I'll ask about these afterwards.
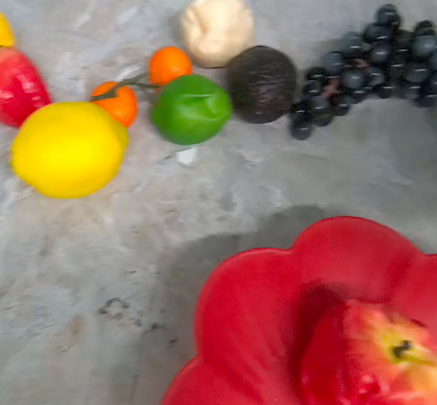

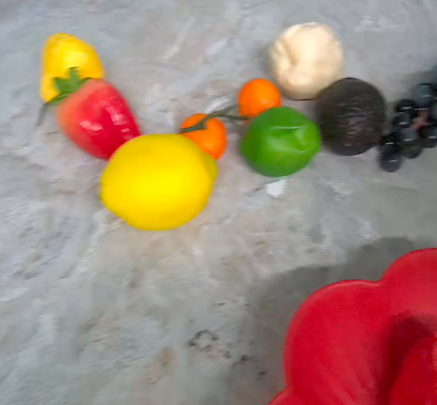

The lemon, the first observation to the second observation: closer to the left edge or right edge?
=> Right edge
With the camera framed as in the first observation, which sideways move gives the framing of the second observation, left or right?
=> Left
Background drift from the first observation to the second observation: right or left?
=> Right
